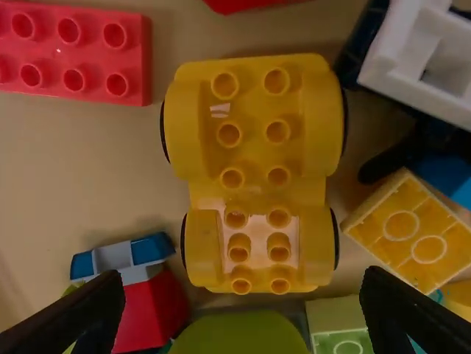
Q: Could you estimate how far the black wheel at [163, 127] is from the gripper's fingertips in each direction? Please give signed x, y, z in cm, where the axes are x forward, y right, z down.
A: (0.4, -2.8, -5.3)
